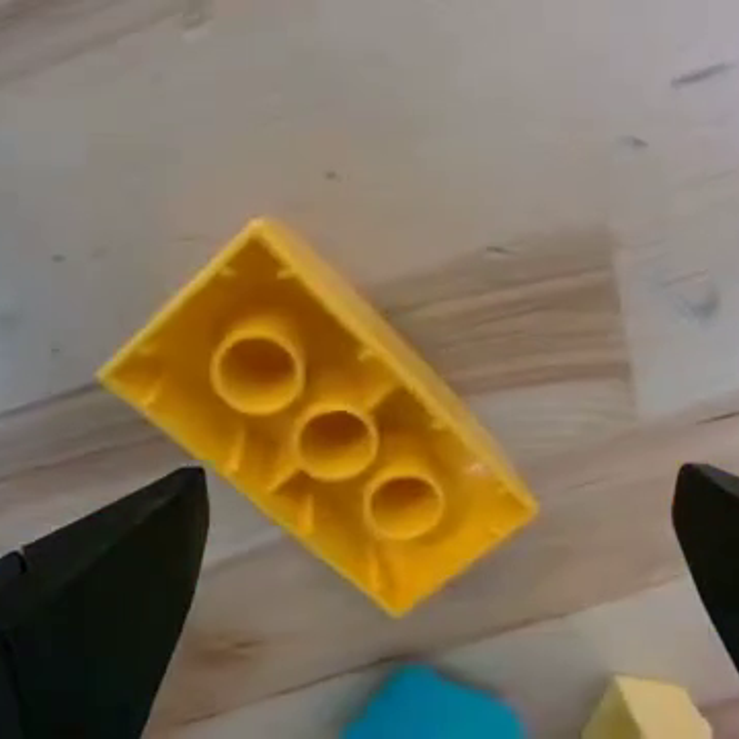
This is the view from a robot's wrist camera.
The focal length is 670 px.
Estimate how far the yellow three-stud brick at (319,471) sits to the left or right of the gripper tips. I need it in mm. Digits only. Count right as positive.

-20

